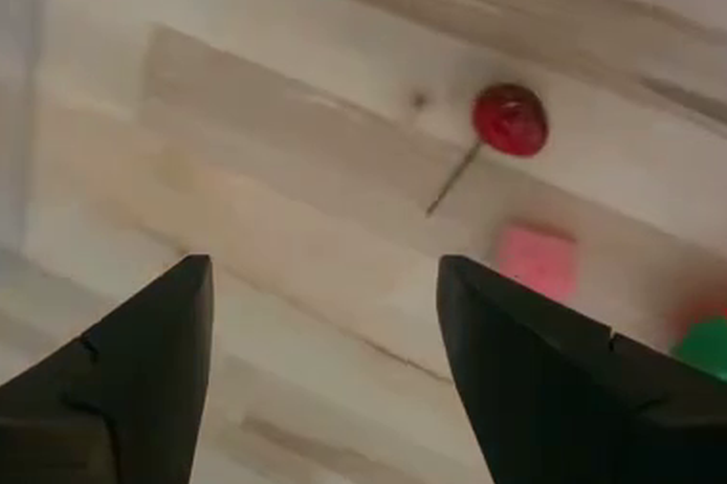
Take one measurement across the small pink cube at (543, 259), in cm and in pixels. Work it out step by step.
Physical size ~ 2.9 cm
Edges: (497, 237), (576, 276)
Apparent size = sqrt((576 - 497)**2 + (276 - 237)**2) = 88 px
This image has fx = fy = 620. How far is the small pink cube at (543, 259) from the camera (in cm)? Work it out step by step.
Distance = focal length * physical size / apparent size = 620 * 2.9 / 88 = 20.4 cm
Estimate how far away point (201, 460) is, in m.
0.323
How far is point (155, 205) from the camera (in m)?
0.251
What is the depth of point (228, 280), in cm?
25.8
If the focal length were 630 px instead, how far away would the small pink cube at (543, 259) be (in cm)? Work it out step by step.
Distance = focal length * physical size / apparent size = 630 * 2.9 / 88 = 20.8 cm
